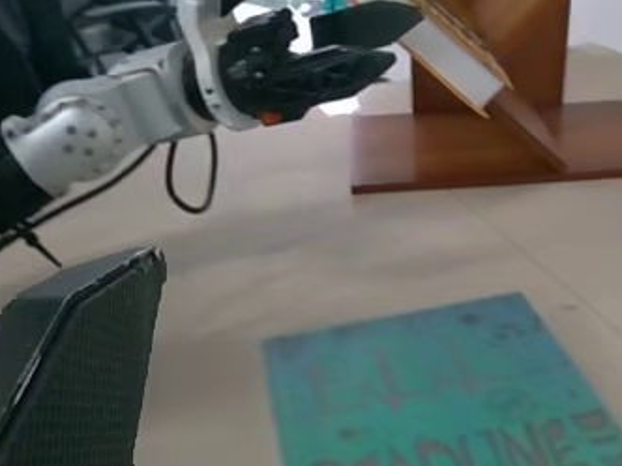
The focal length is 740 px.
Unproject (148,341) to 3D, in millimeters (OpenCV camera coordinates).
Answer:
(-21, 14, 99)

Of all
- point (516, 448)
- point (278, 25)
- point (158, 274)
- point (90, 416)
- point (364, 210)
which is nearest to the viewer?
point (90, 416)

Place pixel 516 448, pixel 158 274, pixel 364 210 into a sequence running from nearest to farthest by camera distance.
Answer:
1. pixel 158 274
2. pixel 516 448
3. pixel 364 210

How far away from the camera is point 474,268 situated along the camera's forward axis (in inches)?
21.57

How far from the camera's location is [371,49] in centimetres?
47.5

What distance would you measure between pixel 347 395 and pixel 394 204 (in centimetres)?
26.4

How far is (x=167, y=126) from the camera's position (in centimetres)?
50.6

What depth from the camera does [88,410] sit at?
0.077 m

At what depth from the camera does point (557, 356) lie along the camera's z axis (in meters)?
0.420

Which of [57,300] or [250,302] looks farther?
[250,302]

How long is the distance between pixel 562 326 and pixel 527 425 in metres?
0.126

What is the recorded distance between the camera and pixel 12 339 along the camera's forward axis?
0.073 meters

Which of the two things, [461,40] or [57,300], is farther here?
[461,40]

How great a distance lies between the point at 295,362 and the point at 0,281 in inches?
10.37

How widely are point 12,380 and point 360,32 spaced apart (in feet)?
1.504

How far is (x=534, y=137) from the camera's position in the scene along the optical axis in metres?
0.649

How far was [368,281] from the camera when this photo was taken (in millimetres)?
543

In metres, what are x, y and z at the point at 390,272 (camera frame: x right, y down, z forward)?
(0.060, 0.029, 0.551)

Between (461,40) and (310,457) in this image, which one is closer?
(310,457)

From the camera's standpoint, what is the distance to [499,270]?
543mm

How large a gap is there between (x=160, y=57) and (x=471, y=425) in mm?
308

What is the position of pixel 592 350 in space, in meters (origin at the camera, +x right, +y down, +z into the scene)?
(0.177, 0.074, 0.460)
